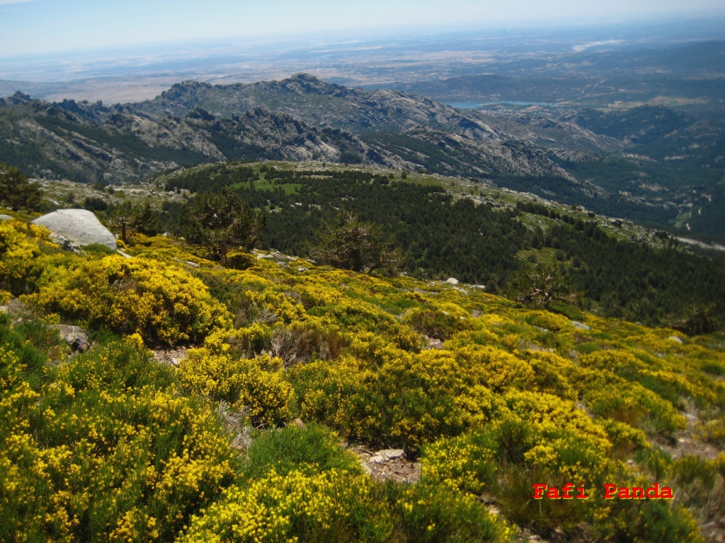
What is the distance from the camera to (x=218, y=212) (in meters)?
35.3

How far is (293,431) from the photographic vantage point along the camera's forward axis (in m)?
6.27

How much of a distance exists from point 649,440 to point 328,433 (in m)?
7.22

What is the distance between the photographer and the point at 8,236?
1173 cm

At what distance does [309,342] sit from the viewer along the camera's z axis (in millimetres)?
11062

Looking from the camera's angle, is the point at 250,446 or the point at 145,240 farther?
the point at 145,240

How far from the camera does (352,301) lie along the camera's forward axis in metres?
15.6

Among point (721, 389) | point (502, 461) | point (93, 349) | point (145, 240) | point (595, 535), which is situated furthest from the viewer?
point (145, 240)

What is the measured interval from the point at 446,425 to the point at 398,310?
11.2 metres

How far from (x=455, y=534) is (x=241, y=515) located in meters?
2.57

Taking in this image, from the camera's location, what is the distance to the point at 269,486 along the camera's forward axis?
4.93 meters

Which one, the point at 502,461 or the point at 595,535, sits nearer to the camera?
the point at 595,535

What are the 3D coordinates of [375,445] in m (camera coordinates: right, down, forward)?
(0.26, 3.49, 7.17)

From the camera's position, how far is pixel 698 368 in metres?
13.4

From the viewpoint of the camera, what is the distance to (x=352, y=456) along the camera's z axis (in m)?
6.06

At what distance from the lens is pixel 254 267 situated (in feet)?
90.7

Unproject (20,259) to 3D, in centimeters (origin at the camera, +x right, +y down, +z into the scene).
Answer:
(-1058, -36, 1110)

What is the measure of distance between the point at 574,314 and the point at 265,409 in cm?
2792

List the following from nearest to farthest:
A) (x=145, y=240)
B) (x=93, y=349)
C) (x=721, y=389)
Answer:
(x=93, y=349) → (x=721, y=389) → (x=145, y=240)

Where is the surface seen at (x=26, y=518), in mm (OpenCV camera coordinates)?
(-3622, 2668, 3865)

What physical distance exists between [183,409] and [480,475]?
4.96 metres

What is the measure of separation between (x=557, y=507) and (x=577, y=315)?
26831 mm
